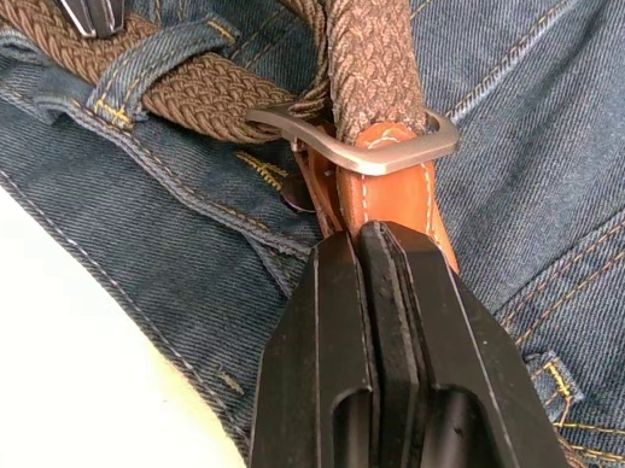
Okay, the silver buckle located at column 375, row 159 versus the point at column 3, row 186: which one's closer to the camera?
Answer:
The silver buckle located at column 375, row 159.
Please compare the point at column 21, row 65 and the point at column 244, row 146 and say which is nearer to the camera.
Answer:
The point at column 244, row 146.
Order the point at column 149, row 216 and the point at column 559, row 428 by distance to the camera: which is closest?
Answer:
The point at column 559, row 428.
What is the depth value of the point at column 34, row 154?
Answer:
Around 6.2 inches.
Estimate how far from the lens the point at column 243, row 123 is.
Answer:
Around 4.8 inches.
